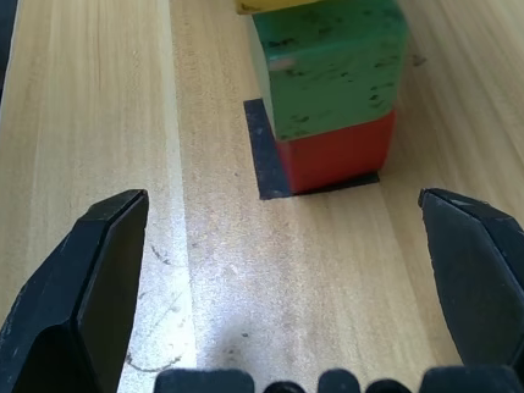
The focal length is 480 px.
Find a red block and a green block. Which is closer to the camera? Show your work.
Red block: at (335, 156), depth ≈ 18.2 cm
Green block: at (332, 60), depth ≈ 13.8 cm
Compare the depths: 13.8 < 18.2
Answer: green block
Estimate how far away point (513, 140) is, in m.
0.20
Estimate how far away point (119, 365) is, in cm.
10.0
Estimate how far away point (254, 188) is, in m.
0.20
